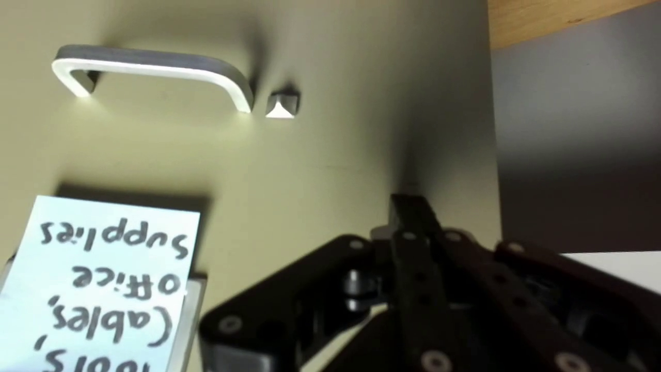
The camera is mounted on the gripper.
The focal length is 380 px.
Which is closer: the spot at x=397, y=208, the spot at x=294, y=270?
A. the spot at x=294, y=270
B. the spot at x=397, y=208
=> A
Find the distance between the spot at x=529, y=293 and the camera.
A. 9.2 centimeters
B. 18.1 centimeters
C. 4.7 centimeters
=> A
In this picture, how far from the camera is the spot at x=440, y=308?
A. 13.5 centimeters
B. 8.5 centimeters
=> B
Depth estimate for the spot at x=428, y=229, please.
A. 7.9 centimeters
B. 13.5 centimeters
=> B
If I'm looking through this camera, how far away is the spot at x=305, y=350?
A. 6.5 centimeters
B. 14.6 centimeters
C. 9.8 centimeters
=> C
